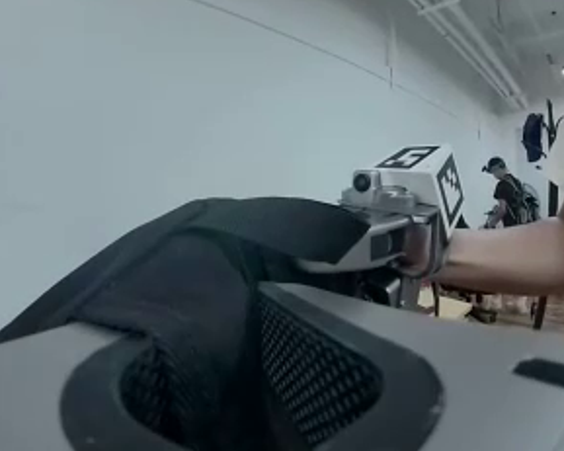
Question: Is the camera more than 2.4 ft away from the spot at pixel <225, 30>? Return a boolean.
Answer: True

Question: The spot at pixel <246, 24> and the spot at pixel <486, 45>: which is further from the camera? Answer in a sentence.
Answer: Of the spot at pixel <246, 24> and the spot at pixel <486, 45>, the one farther from the camera is the spot at pixel <486, 45>.

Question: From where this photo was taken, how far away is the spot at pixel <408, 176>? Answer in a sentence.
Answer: The spot at pixel <408, 176> has a depth from the camera of 0.8 ft.

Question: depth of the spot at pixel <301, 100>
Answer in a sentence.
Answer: The image puts the spot at pixel <301, 100> at a depth of 5.8 ft.

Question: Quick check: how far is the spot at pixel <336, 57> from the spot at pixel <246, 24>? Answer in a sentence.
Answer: distance from the spot at pixel <336, 57> to the spot at pixel <246, 24> is roughly 2.6 ft

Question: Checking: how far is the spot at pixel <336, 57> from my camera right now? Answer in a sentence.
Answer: The distance between the lens and the spot at pixel <336, 57> is 6.3 ft.

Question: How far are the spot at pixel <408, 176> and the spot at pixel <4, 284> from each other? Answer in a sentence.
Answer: Between the spot at pixel <408, 176> and the spot at pixel <4, 284>, the distance is 4.9 ft.

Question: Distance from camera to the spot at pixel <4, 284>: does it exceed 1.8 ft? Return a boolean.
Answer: True

